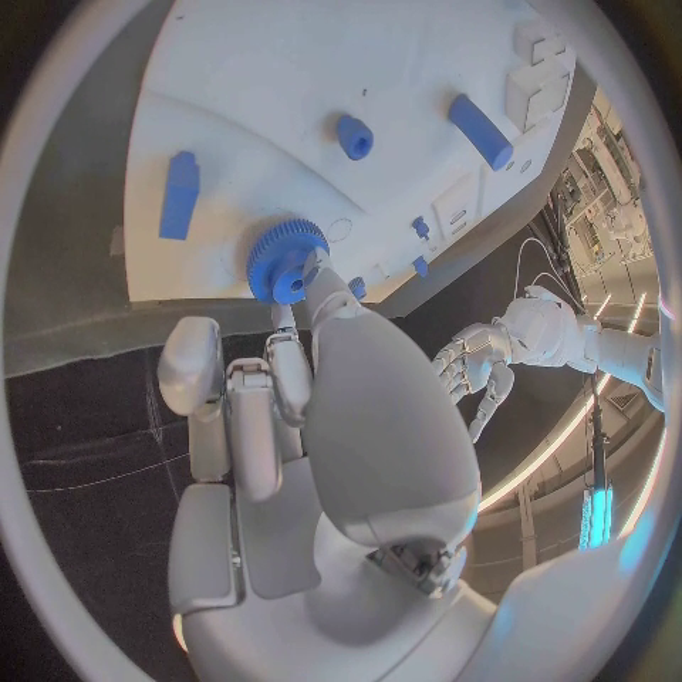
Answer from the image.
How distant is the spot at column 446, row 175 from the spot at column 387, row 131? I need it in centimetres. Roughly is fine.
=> 10 cm
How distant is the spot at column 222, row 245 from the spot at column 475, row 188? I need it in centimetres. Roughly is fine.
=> 26 cm
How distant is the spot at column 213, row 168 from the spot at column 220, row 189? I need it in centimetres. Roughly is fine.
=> 1 cm
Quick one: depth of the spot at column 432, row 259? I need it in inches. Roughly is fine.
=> Maybe 12 in.
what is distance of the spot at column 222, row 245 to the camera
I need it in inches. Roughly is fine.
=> Depth: 4 in.
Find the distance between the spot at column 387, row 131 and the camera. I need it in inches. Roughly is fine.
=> Roughly 3 in.
